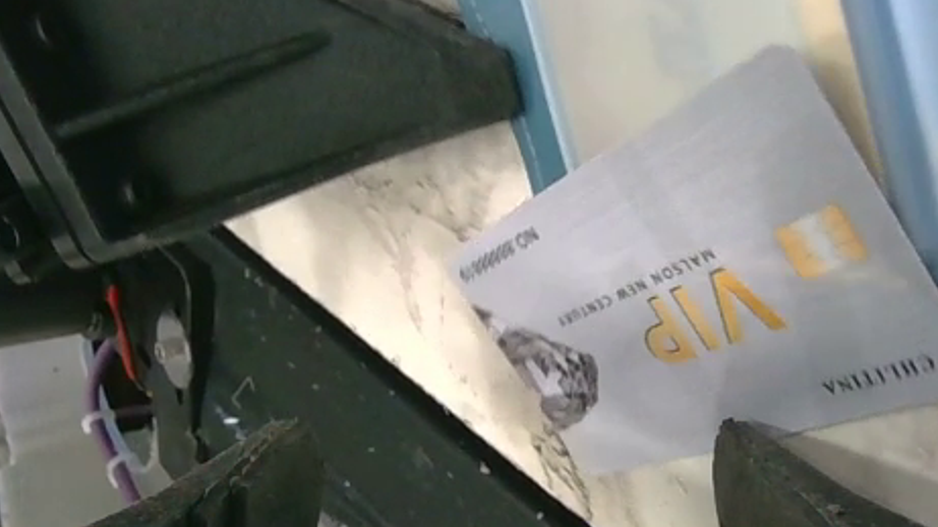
the grey VIP card along-axis offset from the gripper tips: 2 cm.
lateral correction for the grey VIP card: Right.
